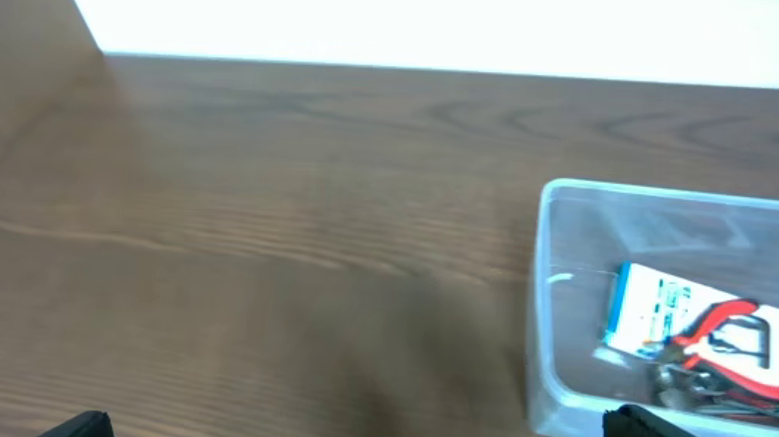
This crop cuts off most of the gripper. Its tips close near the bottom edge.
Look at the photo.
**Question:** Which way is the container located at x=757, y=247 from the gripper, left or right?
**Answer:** right

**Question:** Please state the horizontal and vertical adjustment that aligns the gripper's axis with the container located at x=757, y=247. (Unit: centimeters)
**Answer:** 32.4 to the right, 9.4 down

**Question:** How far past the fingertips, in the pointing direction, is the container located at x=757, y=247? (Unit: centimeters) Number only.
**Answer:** 29.7

